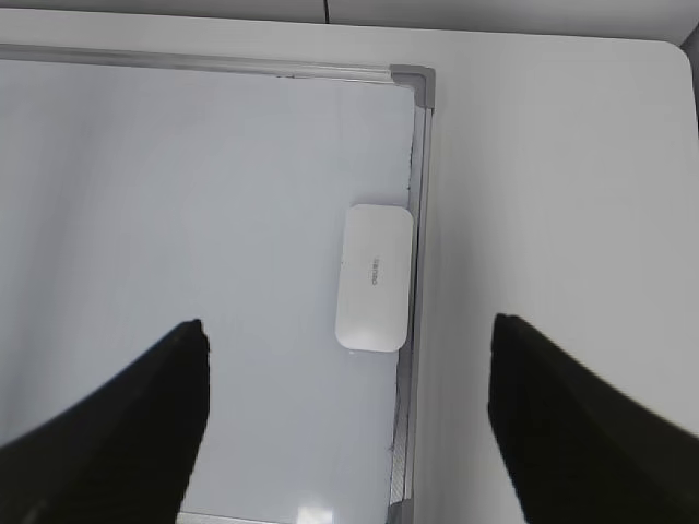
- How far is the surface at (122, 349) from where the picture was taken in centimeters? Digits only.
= 48.5
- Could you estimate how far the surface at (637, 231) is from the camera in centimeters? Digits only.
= 50.2
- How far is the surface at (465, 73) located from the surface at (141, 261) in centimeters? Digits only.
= 37.5
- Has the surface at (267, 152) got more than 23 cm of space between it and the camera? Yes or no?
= Yes
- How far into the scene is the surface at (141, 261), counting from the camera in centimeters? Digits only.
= 51.0
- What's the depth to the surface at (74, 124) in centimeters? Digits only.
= 55.8
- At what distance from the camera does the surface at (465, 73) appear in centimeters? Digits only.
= 56.0
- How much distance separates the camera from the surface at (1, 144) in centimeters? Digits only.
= 55.4
